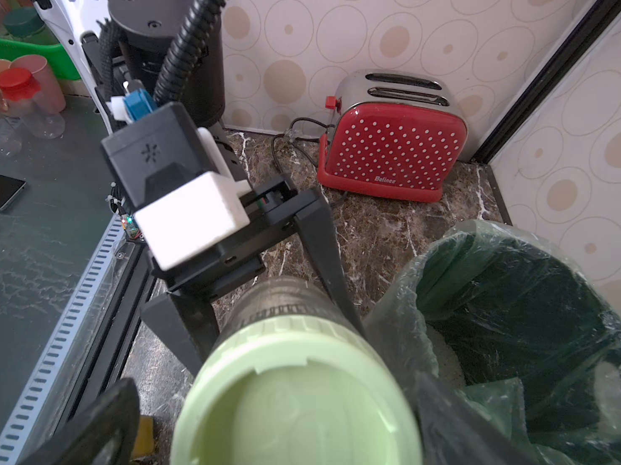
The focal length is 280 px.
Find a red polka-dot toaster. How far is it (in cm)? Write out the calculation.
Pixel: (391, 150)
Opposite edges: (336, 125), (462, 146)
Apparent size = √((462 − 336)² + (146 − 125)²) = 128 px
Real size ≈ 24.0 cm
Depth = focal length × real size / apparent size = 280 × 24.0 / 128 = 52.5 cm
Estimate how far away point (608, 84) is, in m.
0.490
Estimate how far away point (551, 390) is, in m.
0.296
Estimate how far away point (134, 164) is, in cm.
9.1
